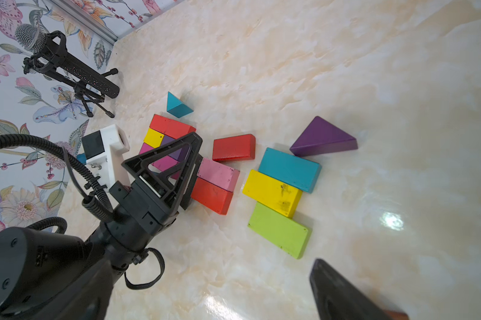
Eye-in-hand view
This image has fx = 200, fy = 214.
[request] Give me the width of the pink brick at x=217, y=174, please. No need to be exact. Reply in plain English.
[reply] 28 mm wide.
[request] What's the depth of the lone red brick at x=233, y=147 in this frame? No need to be exact. Reply in plain English.
[reply] Maybe 275 mm.
[request] Measure the width of the lone red brick at x=233, y=147 from the image. No need to be exact. Reply in plain English.
[reply] My estimate is 32 mm.
[request] Which is at a greater distance from the camera, the teal wedge at x=178, y=106 or the purple wedge at x=322, y=137? Reply in plain English.
[reply] The teal wedge is the more distant one.
